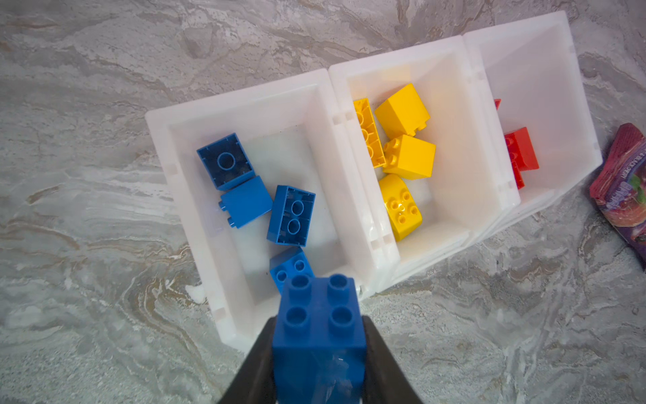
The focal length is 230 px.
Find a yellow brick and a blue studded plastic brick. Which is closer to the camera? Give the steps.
Yellow brick: at (404, 215), depth ≈ 23.4 cm
Blue studded plastic brick: at (319, 335), depth ≈ 7.3 cm
Depths: 7.3 < 23.4
Answer: blue studded plastic brick
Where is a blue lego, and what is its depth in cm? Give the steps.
Pixel: (292, 208)
Opposite edges: (285, 244), (296, 188)
Apparent span = √((296 − 285)² + (244 − 188)²) = 57 px
True span ≈ 4.9 cm
Depth = focal length × true span / apparent span = 230 × 4.9 / 57 = 19.8 cm
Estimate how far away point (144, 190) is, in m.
0.20
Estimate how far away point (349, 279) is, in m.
0.09
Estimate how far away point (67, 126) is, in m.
0.19
